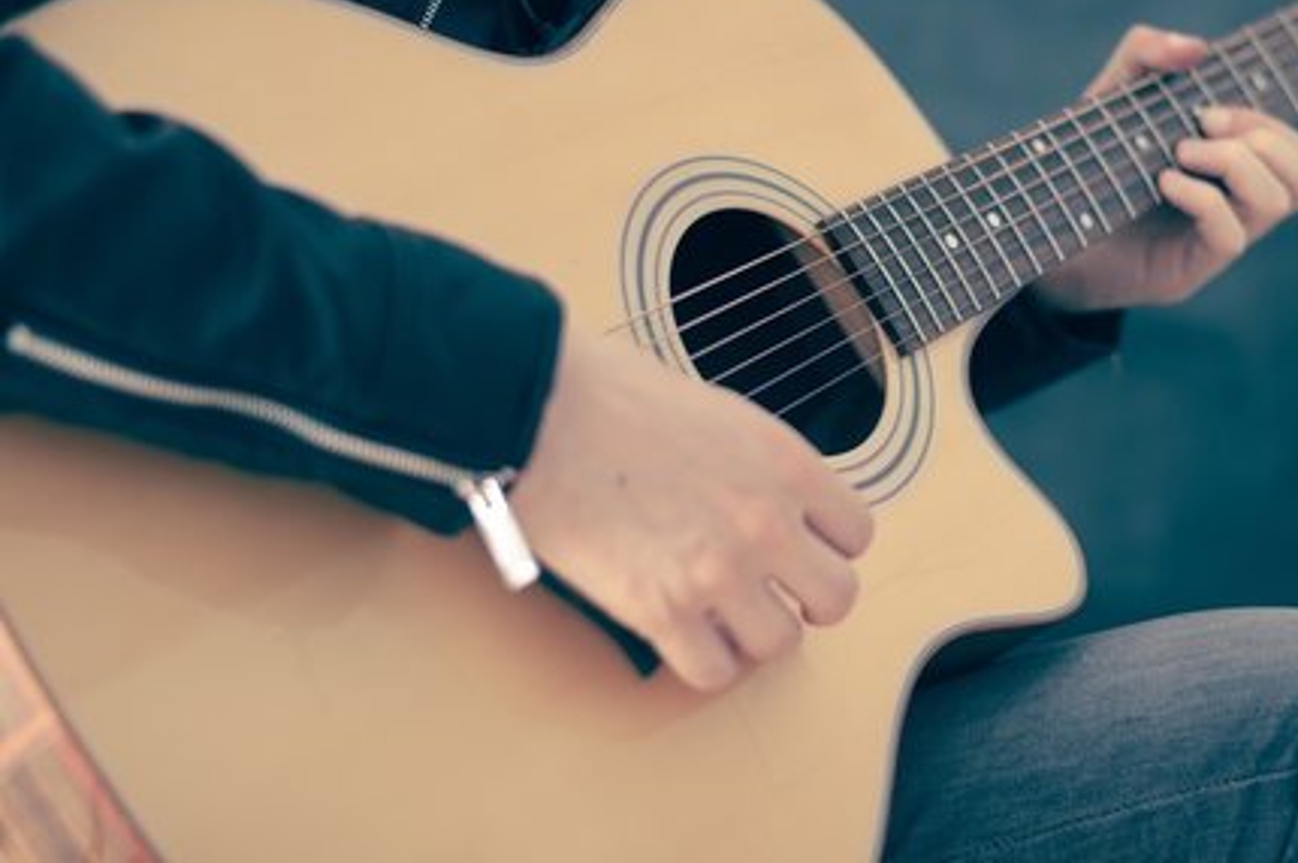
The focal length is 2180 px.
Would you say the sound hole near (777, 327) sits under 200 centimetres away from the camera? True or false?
true
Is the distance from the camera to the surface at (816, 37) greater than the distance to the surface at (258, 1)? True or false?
true
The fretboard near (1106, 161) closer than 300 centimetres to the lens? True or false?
true
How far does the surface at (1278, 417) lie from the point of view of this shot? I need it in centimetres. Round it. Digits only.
137
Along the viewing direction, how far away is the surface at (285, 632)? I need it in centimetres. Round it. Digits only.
76
